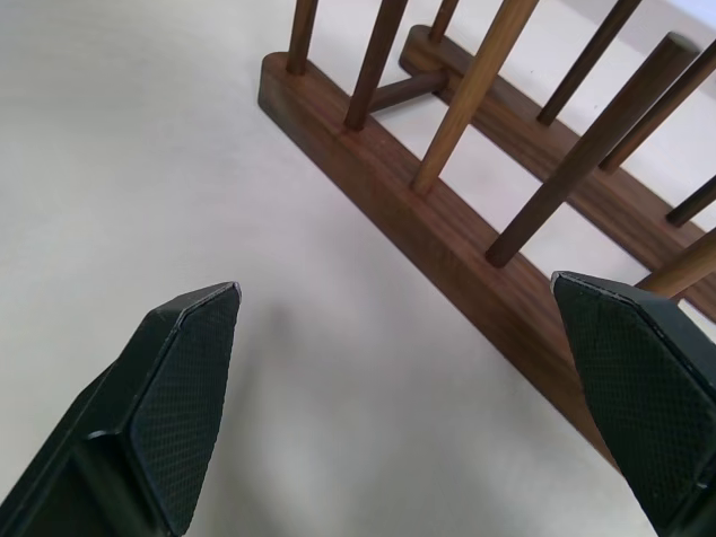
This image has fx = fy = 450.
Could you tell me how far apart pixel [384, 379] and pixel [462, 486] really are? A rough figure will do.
0.03 meters
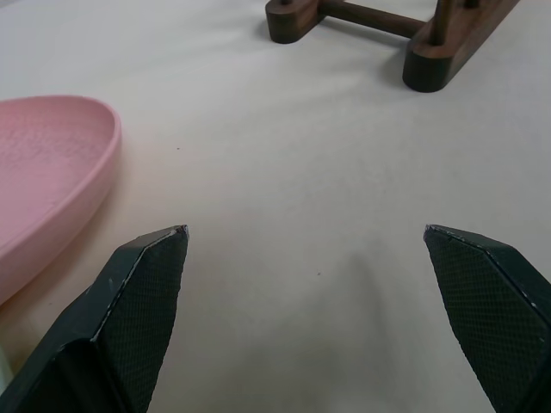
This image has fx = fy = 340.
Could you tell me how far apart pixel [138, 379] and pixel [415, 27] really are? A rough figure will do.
0.21 meters
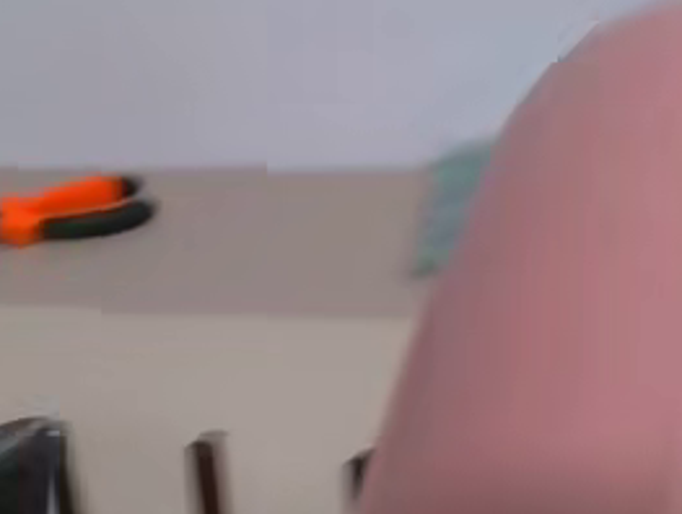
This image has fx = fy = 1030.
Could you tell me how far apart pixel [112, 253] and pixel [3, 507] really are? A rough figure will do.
0.49 meters
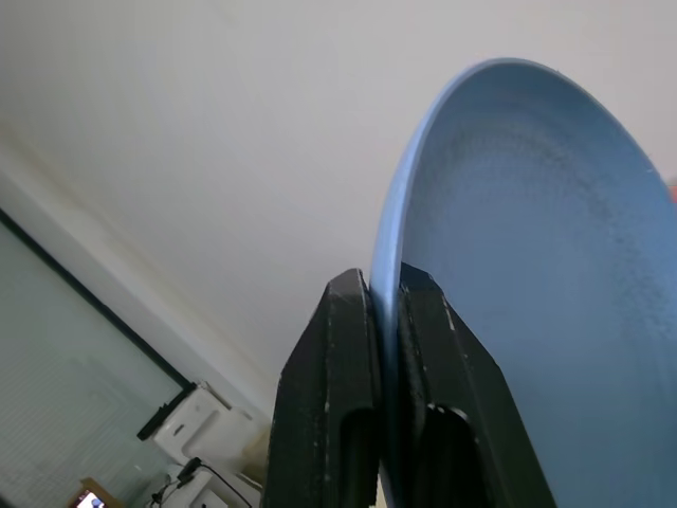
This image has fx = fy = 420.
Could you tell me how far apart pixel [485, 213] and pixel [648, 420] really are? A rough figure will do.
0.11 meters
